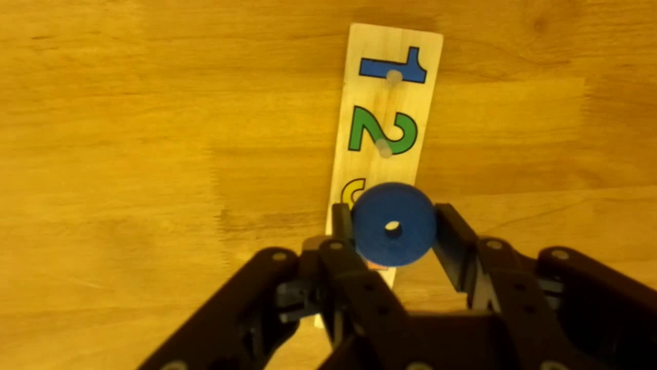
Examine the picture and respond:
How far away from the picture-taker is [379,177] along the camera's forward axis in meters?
0.253

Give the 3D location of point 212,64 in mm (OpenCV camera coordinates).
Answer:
(-70, -74, 227)

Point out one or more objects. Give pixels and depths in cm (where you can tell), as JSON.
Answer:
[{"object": "numbered pegboard", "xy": [386, 100], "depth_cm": 23.5}, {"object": "blue ring", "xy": [394, 205]}, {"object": "yellow numeral", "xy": [347, 193], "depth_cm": 25.7}]

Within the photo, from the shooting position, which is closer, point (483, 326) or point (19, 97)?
point (483, 326)

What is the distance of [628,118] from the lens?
0.797ft

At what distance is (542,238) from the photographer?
0.902ft

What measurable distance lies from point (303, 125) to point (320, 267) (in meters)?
0.138

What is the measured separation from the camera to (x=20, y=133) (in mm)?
241

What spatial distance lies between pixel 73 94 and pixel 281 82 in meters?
0.129

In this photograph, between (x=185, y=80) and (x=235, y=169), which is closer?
(x=185, y=80)

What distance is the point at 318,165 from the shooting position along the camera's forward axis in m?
0.252

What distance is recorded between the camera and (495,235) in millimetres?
273

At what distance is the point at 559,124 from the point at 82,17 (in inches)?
11.69

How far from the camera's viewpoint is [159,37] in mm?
221

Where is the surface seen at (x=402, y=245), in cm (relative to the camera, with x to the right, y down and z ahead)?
(3.2, 2.5, 16.1)

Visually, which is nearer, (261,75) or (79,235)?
(261,75)

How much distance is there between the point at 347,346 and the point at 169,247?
8.75 inches

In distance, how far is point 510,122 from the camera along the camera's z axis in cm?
24.3
